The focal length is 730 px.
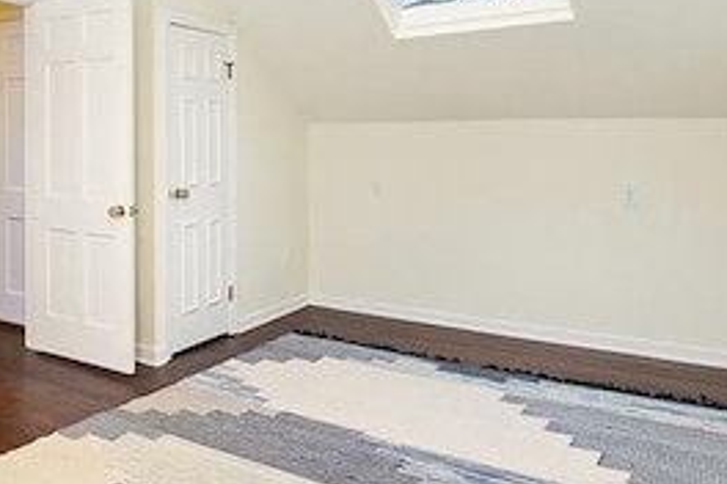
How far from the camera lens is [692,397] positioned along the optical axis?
4.17 m

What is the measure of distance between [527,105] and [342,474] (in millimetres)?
2788

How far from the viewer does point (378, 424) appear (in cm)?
344

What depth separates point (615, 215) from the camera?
491 centimetres

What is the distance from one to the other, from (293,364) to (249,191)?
4.11 ft

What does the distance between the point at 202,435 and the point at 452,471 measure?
3.23 ft

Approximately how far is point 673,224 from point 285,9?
100 inches

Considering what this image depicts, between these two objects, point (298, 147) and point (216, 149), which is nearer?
point (216, 149)

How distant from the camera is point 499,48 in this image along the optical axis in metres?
4.35

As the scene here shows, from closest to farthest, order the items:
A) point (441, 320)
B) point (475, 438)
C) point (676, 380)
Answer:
point (475, 438) → point (676, 380) → point (441, 320)

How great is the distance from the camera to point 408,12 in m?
4.41

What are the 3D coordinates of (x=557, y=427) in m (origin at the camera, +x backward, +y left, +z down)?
(-3.60, -0.76, 0.77)

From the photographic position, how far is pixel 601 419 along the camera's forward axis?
3.76m

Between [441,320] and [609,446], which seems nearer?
[609,446]

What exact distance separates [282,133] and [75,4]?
6.20 ft

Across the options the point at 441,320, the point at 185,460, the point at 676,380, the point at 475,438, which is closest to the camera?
the point at 185,460

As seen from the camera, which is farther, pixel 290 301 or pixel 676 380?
pixel 290 301

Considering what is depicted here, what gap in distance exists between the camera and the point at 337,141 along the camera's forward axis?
552cm

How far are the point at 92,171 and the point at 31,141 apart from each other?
1.72ft

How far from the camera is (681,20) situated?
13.1 ft

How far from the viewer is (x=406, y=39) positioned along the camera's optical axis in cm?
443

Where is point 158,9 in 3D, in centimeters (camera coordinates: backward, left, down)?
(-388, 116, -132)

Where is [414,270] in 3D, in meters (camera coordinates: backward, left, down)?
(-5.37, -0.28, 0.17)
